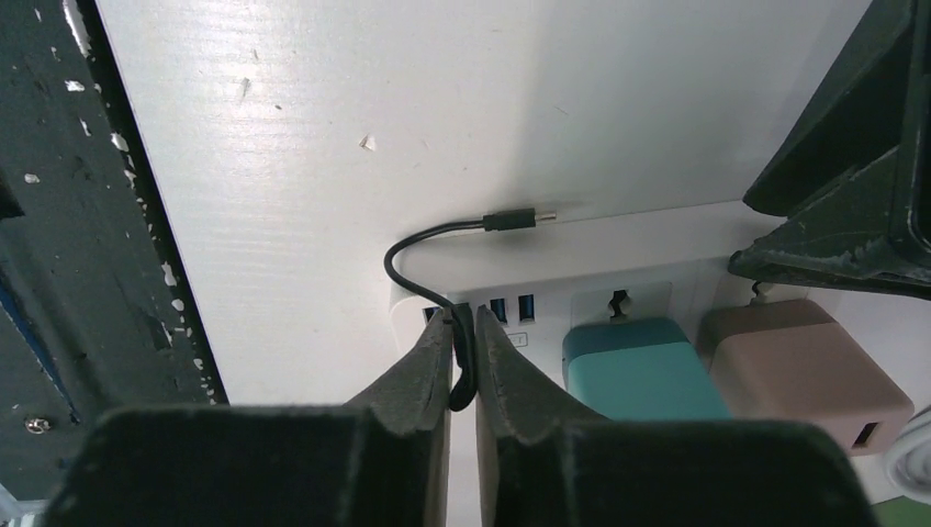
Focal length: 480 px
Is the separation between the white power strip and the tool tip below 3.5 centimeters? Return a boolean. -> False
